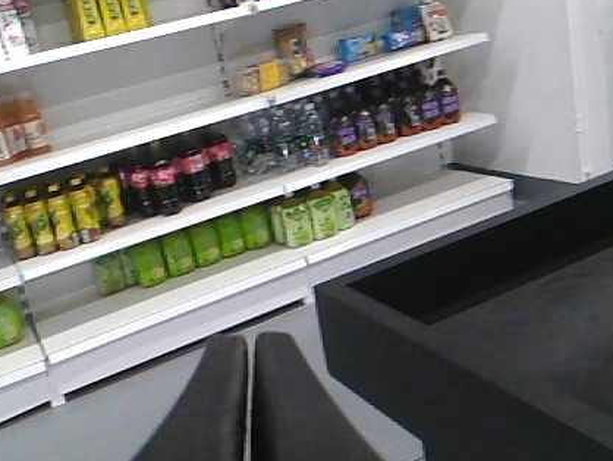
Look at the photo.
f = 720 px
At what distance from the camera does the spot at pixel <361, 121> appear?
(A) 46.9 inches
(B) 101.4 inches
(B)
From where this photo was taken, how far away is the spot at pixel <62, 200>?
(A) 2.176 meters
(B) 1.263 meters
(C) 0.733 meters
(A)
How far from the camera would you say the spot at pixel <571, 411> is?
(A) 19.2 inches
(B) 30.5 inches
(A)
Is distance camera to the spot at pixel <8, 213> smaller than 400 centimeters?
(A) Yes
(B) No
(A)
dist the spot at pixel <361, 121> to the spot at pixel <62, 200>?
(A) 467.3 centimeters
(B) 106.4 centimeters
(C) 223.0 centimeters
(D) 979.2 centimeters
(B)
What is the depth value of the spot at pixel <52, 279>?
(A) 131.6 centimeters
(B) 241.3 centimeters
(B)
